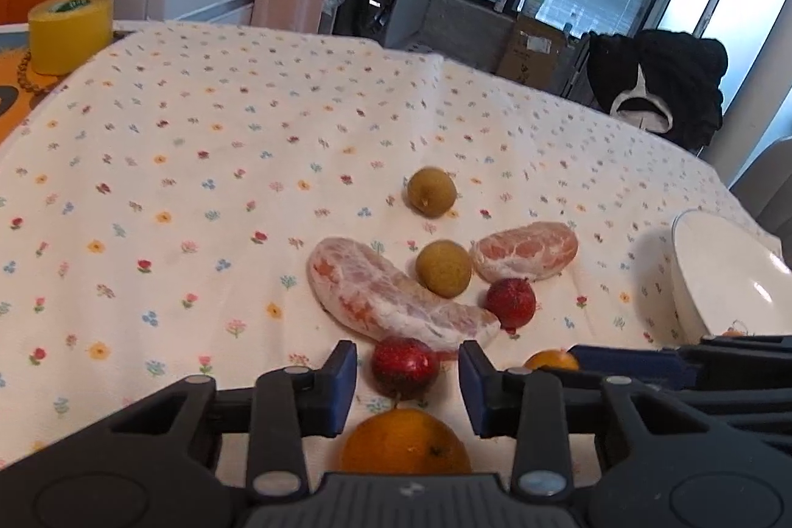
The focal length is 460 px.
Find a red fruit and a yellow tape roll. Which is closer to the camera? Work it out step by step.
Red fruit: pixel (511, 299), depth ≈ 20.4 cm
Yellow tape roll: pixel (71, 27), depth ≈ 24.8 cm
Comparison: 20.4 < 24.8
Answer: red fruit
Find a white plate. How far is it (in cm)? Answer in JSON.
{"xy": [727, 280], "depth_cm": 29.0}
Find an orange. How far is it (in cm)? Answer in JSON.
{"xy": [399, 440], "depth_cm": 12.4}
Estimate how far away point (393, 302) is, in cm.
17.6
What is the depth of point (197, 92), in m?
0.28
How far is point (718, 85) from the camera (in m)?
1.04
